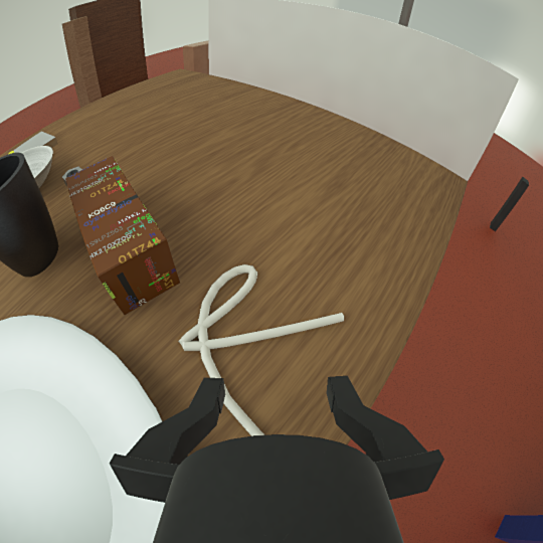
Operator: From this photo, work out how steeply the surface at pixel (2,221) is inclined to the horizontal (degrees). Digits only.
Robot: 89
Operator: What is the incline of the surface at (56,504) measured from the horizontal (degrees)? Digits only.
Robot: 0
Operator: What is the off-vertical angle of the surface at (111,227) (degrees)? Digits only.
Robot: 90
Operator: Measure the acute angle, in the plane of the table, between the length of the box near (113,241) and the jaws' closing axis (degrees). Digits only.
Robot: 52
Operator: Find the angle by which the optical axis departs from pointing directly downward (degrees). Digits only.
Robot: 36
